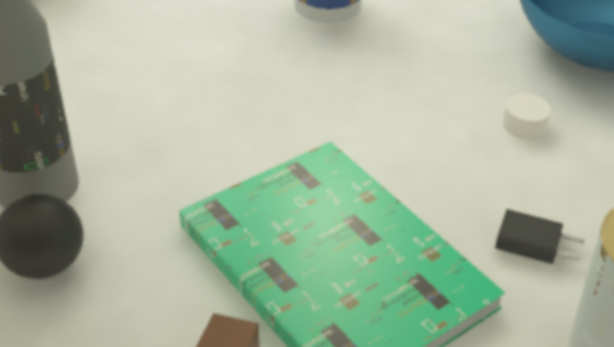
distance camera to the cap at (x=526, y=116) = 74.6 centimetres
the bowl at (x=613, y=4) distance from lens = 89.5 centimetres
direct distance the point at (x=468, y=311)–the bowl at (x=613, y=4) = 44.9 centimetres
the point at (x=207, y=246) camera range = 64.8 centimetres
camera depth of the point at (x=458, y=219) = 68.3 centimetres
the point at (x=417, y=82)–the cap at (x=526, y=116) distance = 11.4 centimetres
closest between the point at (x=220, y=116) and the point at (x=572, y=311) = the point at (x=572, y=311)
